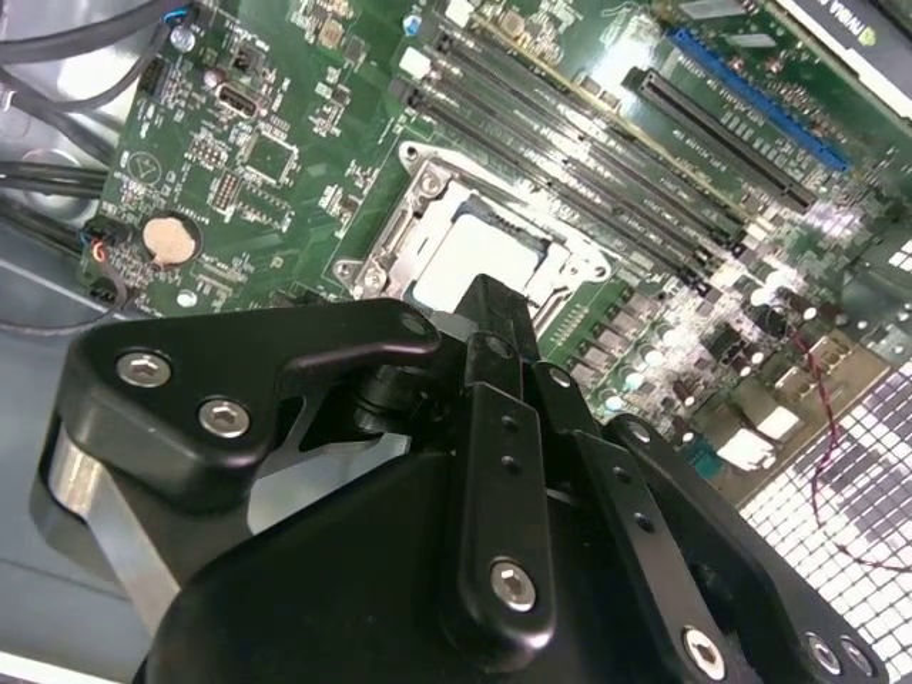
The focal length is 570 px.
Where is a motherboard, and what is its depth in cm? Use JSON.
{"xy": [670, 170], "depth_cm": 22.5}
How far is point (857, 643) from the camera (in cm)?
8.1
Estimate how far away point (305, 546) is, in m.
0.064
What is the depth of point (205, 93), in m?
0.207
